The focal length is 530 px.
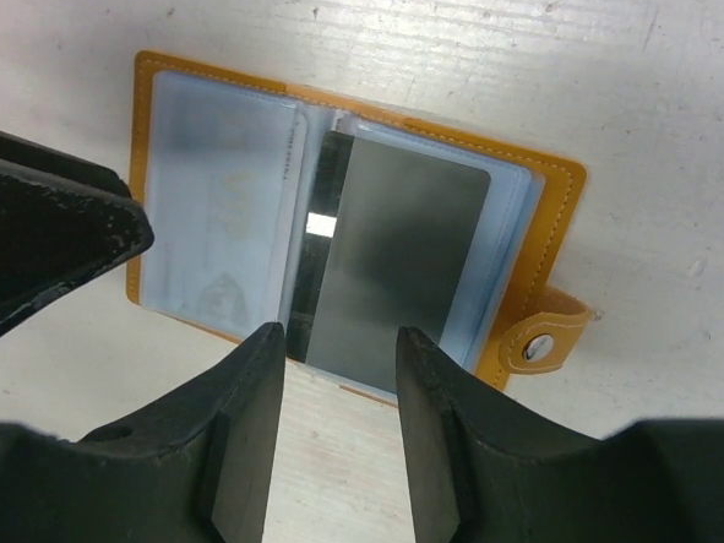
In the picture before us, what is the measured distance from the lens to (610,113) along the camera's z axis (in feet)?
0.518

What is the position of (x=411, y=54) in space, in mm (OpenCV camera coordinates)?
(15, -68, 168)

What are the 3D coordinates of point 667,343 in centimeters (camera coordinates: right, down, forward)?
(9.9, 2.4, 17.5)

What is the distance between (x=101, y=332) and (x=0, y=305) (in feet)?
0.453

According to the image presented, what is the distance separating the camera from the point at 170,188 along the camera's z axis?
0.656 feet

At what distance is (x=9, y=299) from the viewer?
0.378 feet

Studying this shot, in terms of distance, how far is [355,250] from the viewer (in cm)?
18.3

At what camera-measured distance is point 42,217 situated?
4.47 inches

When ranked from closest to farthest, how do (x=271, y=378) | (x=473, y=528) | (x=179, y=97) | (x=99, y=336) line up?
(x=473, y=528), (x=271, y=378), (x=179, y=97), (x=99, y=336)

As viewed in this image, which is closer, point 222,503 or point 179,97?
point 222,503

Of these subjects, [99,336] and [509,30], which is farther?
[99,336]

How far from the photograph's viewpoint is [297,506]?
0.245m

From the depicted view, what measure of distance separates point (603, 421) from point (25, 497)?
19.3 centimetres

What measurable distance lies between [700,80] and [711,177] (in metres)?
0.028

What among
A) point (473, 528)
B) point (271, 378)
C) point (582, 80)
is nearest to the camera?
point (473, 528)

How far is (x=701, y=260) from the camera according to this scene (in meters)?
0.164

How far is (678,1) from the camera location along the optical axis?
5.70 inches

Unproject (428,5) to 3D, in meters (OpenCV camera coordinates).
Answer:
(0.020, -0.081, 0.162)

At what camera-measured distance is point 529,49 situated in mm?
158

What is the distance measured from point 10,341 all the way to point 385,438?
197mm

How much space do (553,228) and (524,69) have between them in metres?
0.050

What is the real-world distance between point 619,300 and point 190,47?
0.561 ft

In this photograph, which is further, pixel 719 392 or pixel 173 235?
pixel 173 235
